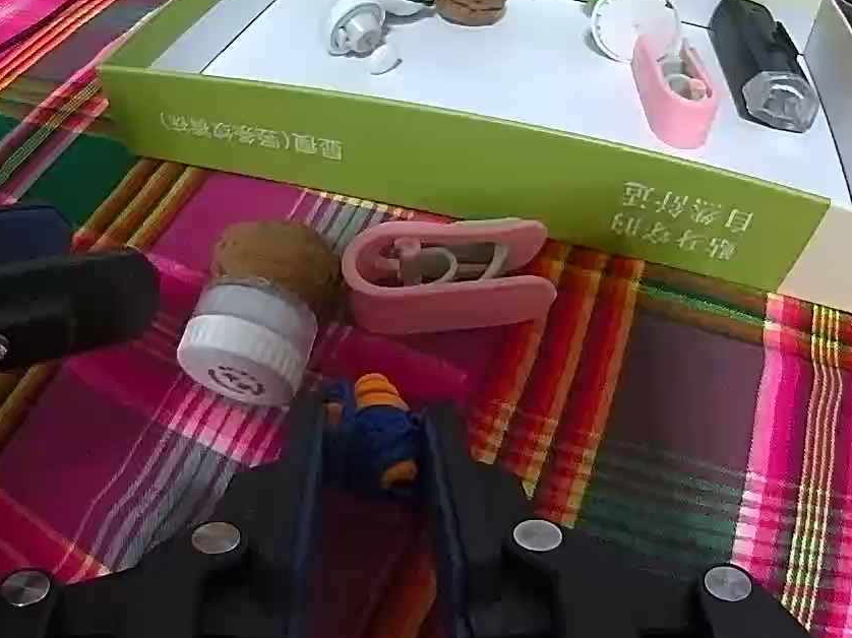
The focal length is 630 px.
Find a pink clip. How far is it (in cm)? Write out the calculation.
Location: (413, 277)
Edge pixels: (444, 224), (453, 329)
Span in pixels = sqrt((453 - 444)**2 + (329 - 224)**2) = 105 px
Actual span ~ 2.4 cm
Distance = focal length * actual span / span in pixels = 630 * 2.4 / 105 = 14.4 cm
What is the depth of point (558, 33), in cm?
22.7
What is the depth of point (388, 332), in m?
0.145
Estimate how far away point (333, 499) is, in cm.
12.2
